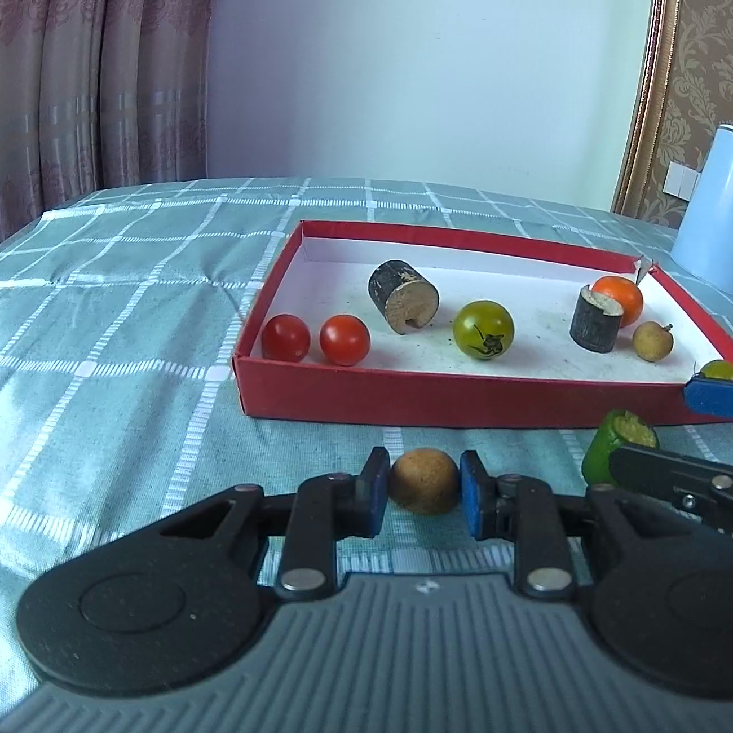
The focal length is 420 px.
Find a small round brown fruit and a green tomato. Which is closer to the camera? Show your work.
Small round brown fruit: pixel (424, 482), depth ≈ 13.5 cm
Green tomato: pixel (484, 327), depth ≈ 22.3 cm
Depths: 13.5 < 22.3
Answer: small round brown fruit
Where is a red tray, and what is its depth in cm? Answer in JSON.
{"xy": [415, 378], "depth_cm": 16.9}
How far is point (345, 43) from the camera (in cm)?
88.3
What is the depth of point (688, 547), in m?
0.06
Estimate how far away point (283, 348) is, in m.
0.20
